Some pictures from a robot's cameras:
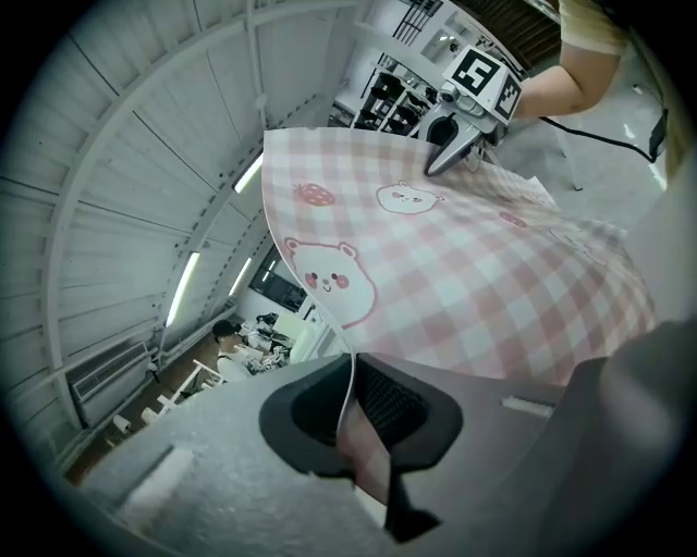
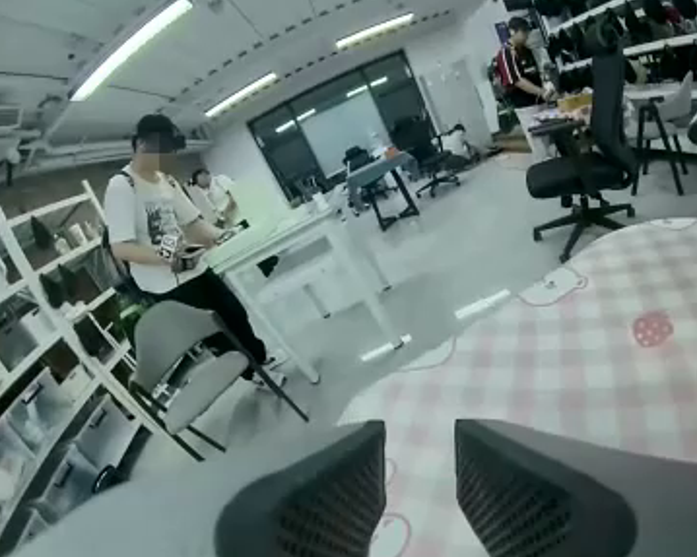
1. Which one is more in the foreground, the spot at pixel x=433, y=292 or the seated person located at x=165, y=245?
the seated person located at x=165, y=245
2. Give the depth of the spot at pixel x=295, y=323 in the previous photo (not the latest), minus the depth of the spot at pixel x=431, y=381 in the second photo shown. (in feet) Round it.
4 ft
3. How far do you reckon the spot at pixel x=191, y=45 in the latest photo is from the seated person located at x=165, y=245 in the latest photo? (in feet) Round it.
about 8 ft
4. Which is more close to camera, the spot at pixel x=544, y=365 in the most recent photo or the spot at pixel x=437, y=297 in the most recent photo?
the spot at pixel x=544, y=365 in the most recent photo
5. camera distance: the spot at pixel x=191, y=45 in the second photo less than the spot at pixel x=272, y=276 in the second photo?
no
